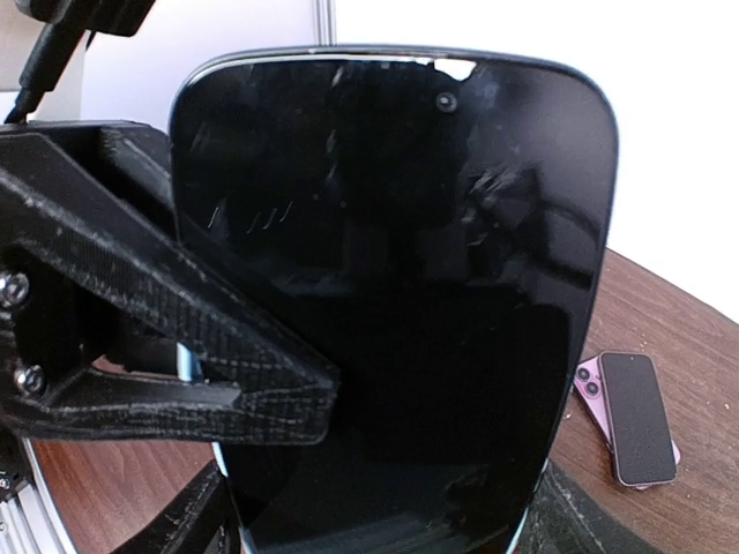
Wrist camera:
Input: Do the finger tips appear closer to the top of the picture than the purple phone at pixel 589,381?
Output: no
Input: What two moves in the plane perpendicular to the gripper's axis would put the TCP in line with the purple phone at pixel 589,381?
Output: right 21 centimetres and down 15 centimetres
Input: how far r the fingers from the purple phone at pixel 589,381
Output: 33 centimetres
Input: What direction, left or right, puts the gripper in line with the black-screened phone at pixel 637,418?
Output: right
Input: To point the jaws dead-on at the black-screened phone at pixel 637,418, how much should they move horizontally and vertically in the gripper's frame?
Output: right 25 centimetres and down 16 centimetres
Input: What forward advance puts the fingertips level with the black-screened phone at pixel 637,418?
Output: 16 centimetres
